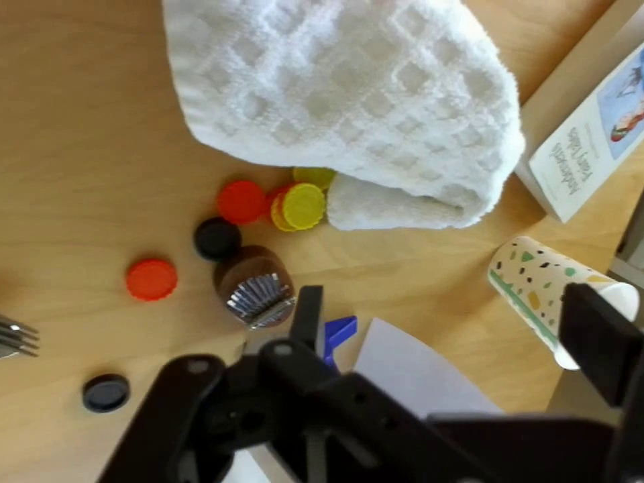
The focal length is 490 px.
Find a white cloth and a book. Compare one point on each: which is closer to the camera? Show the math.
White cloth: pixel (351, 87), depth ≈ 24.5 cm
Book: pixel (620, 113), depth ≈ 42.3 cm
Comparison: 24.5 < 42.3
Closer: white cloth
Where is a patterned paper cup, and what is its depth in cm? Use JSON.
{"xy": [530, 284], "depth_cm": 45.4}
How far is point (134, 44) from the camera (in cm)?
27.3
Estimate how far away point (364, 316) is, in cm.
47.1
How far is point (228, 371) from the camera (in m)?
0.115
